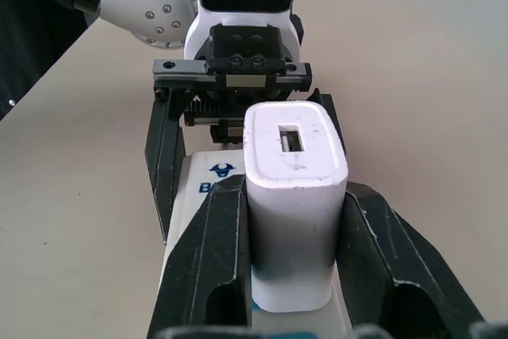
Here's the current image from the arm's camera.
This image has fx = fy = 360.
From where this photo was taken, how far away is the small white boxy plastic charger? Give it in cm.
7.9 centimetres
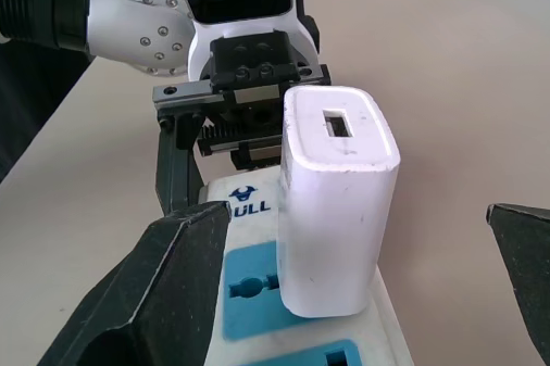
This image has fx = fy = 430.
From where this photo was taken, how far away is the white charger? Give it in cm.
10.0 centimetres
